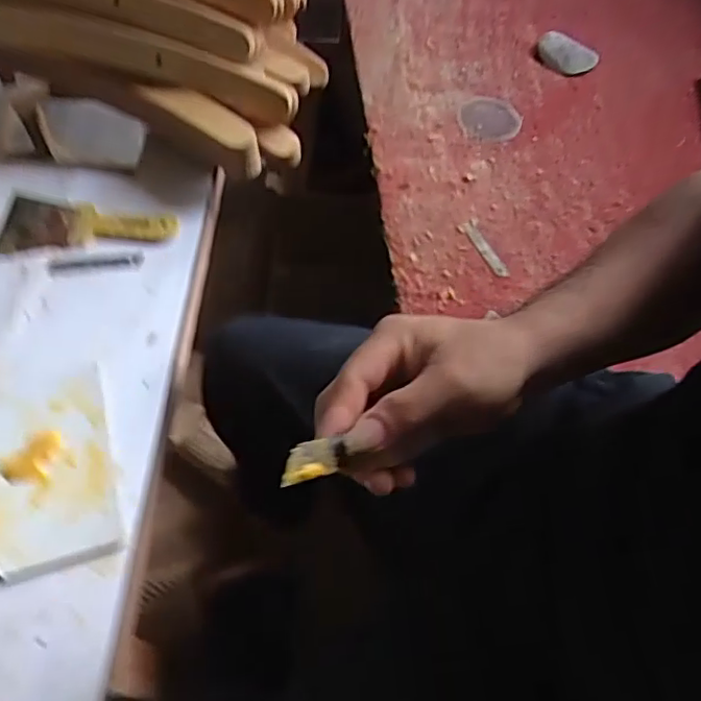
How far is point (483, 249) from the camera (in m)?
0.813
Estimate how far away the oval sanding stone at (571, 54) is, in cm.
102.0
